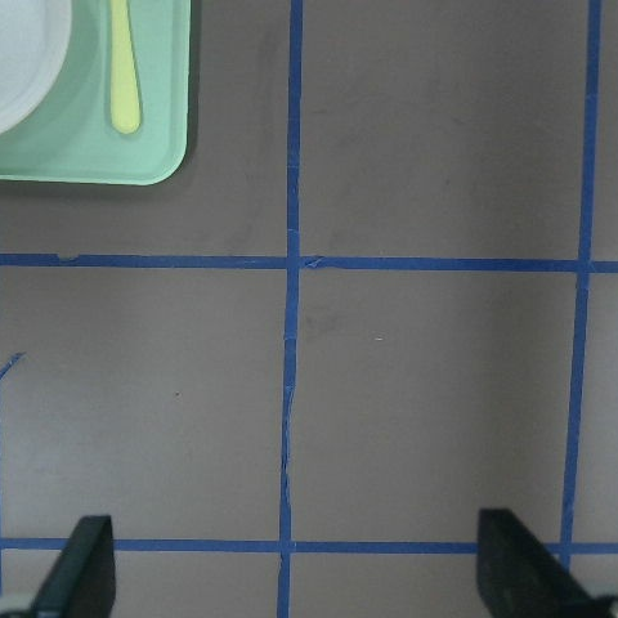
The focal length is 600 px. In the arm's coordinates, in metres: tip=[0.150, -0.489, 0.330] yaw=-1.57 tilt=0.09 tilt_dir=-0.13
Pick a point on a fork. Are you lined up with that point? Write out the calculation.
Fork: pixel (125, 65)
Going straight down, the gripper lands at: (261, 374)
Offset right in the image ≈ -0.104 m
Offset up in the image ≈ 0.250 m
Image right, in the arm's axes = (cos(yaw), sin(yaw)) = (cos(-1.57), sin(-1.57)) = (0.001, -1.000)
Image up, in the arm's axes = (-sin(yaw), cos(yaw)) = (1.000, 0.001)
Move = offset right × image right + offset up × image up = -0.104 × (0.001, -1.000) + 0.250 × (1.000, 0.001) = (0.250, 0.104) m
Goal = tip + move = (0.150, -0.489) + (0.250, 0.104) = (0.400, -0.385) m
Length of the move = √(0.250² + 0.104²) = 0.271 m
Lined up (within 0.02 m)? 0.271 ≥ 0.02, so no
